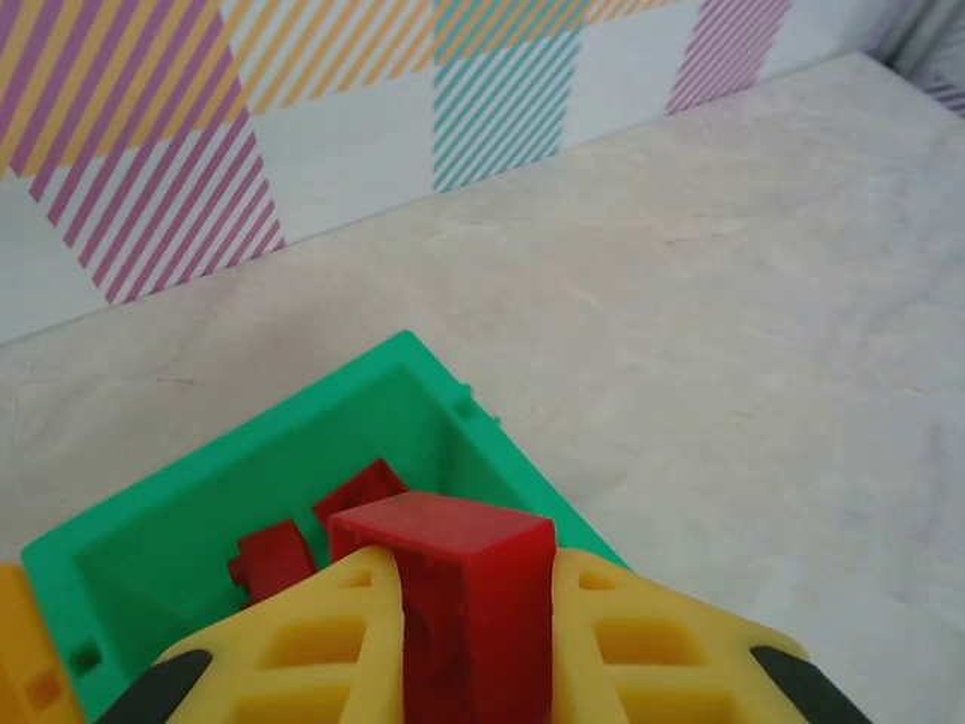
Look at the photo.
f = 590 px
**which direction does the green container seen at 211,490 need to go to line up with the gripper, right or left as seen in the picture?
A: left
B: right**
B: right

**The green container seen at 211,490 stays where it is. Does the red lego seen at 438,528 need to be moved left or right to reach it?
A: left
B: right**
A: left

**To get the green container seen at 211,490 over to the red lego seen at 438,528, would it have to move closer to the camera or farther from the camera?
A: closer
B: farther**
A: closer

